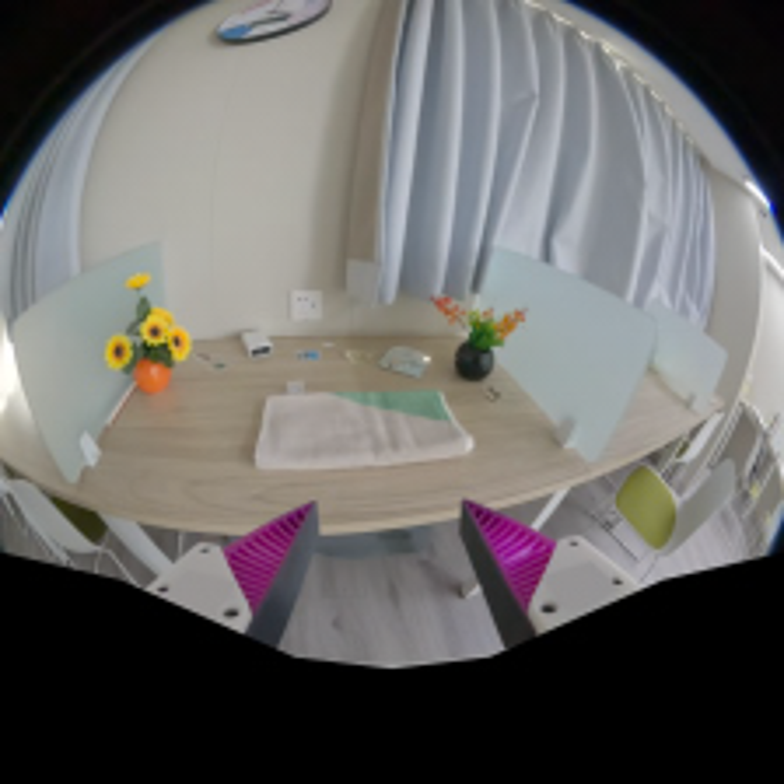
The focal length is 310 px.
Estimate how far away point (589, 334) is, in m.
0.51
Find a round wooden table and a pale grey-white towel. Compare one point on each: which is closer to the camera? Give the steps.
Round wooden table: pixel (211, 449), depth ≈ 45.5 cm
Pale grey-white towel: pixel (362, 428), depth ≈ 53.1 cm
Comparison: 45.5 < 53.1
Closer: round wooden table
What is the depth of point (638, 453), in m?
0.58
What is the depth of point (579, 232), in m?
0.94
